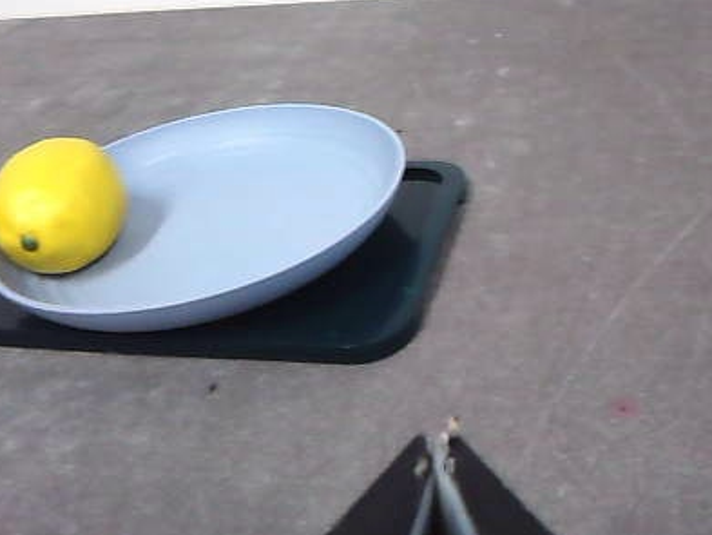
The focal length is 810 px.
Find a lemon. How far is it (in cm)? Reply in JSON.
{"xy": [57, 200], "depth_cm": 36.2}
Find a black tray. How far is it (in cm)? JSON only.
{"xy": [363, 309], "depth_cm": 34.7}
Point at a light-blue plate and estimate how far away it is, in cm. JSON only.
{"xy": [250, 200], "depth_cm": 42.7}
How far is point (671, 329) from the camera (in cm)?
32.3
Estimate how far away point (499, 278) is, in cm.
36.5
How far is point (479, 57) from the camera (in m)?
0.60
